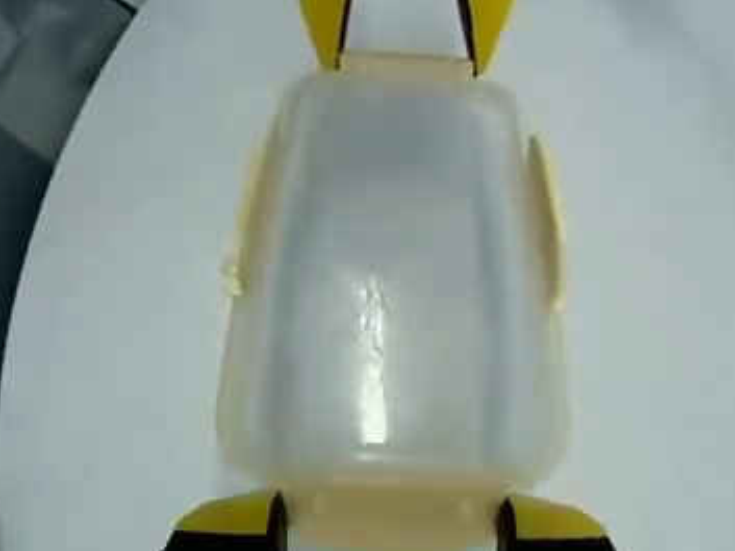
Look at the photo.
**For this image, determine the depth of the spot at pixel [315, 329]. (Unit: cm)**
19.2 cm

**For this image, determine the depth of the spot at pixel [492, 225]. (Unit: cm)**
21.5 cm

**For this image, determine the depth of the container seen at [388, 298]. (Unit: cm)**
19.8 cm

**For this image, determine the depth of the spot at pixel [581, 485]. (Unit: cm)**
18.1 cm

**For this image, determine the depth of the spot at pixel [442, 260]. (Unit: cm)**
20.5 cm

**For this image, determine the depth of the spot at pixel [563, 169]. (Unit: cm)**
25.7 cm

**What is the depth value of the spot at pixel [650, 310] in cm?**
21.8 cm

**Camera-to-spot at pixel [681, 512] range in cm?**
16.9 cm

